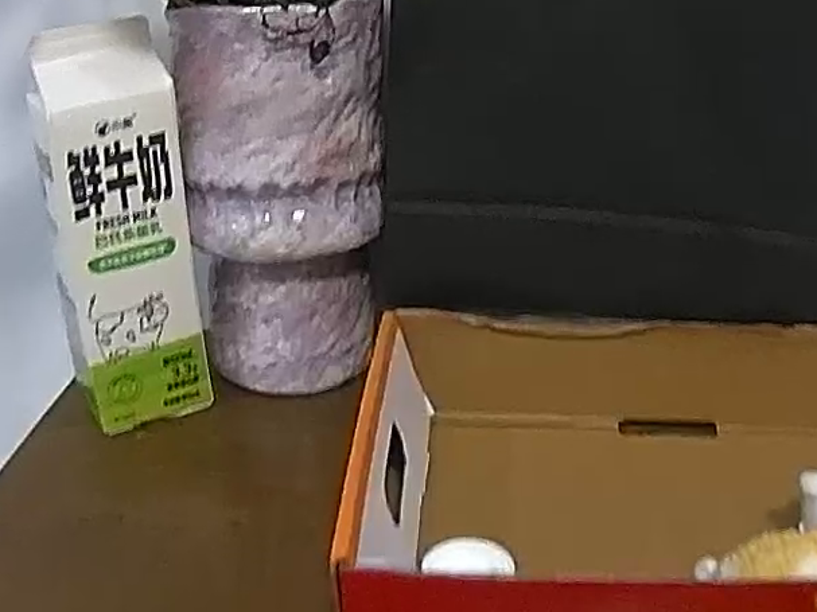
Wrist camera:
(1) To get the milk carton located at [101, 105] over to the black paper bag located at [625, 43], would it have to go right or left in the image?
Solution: right
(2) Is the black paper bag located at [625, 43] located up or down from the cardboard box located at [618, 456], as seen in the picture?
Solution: up
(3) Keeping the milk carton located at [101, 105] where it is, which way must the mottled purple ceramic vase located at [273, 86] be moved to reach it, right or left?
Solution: left
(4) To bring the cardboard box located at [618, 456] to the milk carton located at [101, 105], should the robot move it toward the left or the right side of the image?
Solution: left
